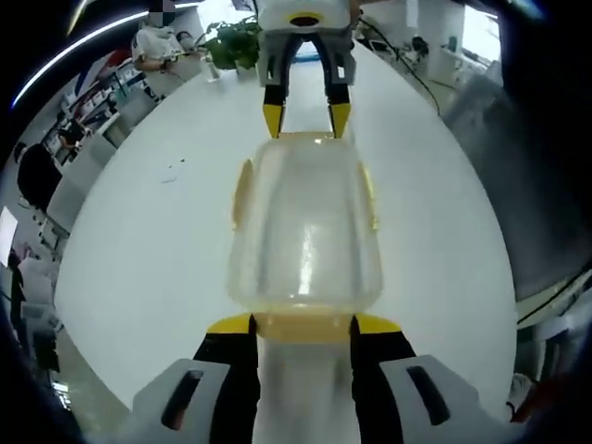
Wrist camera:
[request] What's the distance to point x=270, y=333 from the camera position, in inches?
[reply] 4.3 inches
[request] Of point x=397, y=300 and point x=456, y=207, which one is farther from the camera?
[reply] point x=456, y=207
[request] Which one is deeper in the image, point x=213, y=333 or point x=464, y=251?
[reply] point x=464, y=251
